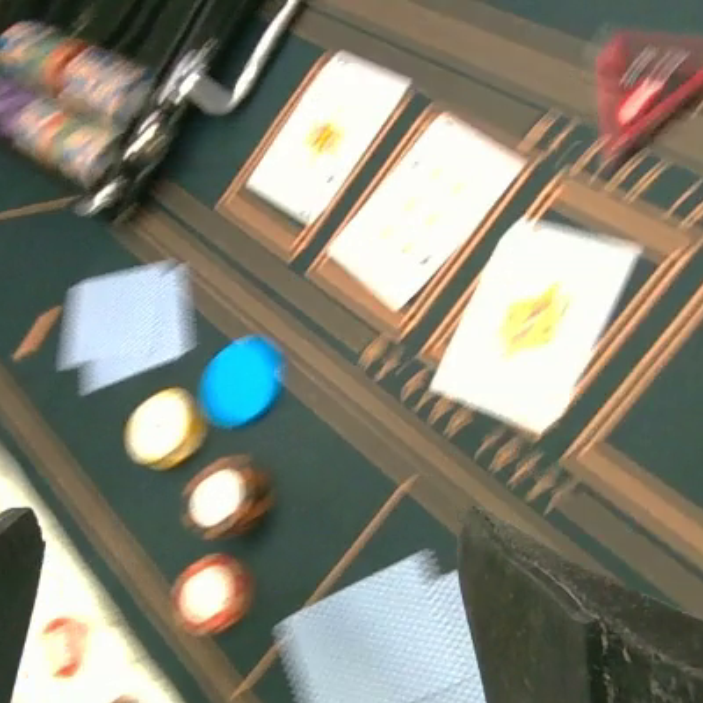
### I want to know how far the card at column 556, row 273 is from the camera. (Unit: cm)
36.9

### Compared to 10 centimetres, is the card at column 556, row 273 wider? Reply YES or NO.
NO.

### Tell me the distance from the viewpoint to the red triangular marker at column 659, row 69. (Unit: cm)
36.0

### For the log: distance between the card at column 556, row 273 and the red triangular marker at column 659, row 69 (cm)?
10.7

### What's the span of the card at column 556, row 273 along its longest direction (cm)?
9.8

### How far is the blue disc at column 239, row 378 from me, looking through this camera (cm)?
45.3

